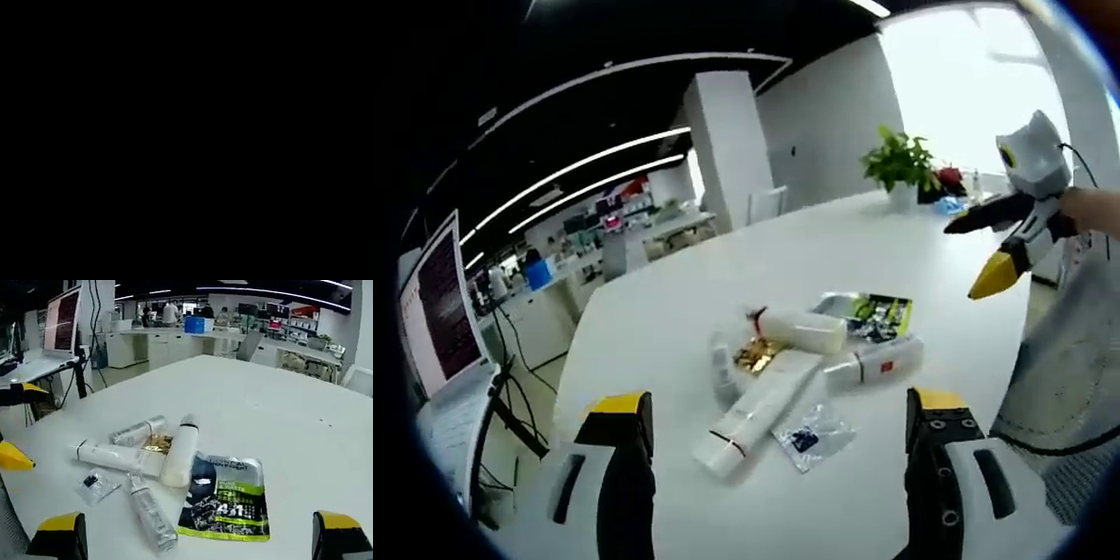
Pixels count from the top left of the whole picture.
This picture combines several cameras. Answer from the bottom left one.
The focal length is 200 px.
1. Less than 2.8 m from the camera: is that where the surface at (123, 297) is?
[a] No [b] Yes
[a] No
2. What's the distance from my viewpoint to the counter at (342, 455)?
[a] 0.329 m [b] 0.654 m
[a] 0.329 m
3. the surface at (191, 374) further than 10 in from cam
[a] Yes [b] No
[a] Yes
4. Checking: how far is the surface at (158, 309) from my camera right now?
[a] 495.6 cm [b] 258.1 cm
[a] 495.6 cm
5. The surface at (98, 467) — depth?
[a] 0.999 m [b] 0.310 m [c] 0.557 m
[b] 0.310 m
